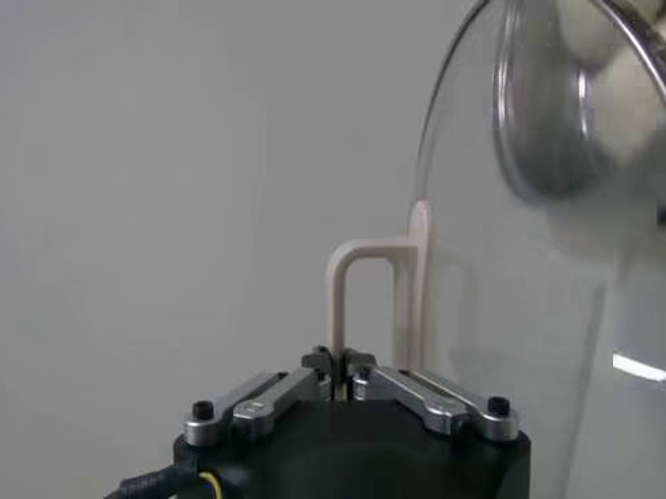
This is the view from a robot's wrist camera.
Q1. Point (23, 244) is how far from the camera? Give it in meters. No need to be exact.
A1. 0.57 meters

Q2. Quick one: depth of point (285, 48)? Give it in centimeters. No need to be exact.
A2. 53 centimeters

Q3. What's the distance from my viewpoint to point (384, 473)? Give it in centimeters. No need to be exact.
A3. 13 centimeters

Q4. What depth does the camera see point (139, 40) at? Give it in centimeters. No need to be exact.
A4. 53 centimeters

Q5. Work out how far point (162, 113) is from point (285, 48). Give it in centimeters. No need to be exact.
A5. 17 centimeters

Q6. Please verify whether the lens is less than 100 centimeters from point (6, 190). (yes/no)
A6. Yes

